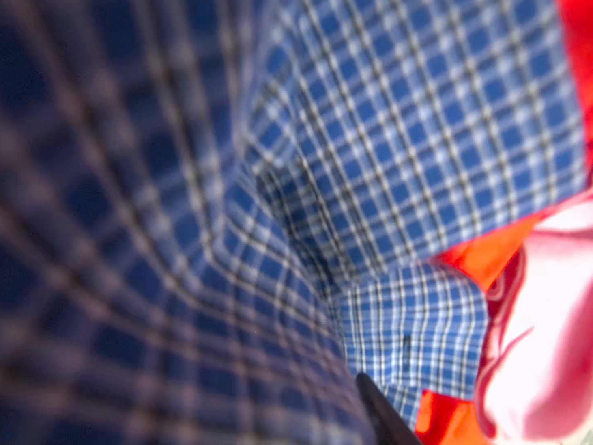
In a straight line, is the pink garment @ (579, 310) within 28 centimeters of where the gripper's fingertips are? Return a boolean.
true
Hey, if someone wanted to slide the check fabric @ (378, 144) so it lines up with the gripper, would they push it right or left in the photo?
left
Regarding the picture, is the pink garment @ (579, 310) down or up from the check fabric @ (378, 144)?
down
Against the check fabric @ (378, 144), is the pink garment @ (579, 310) farther from or nearer to the camera? Reply farther or closer.
farther
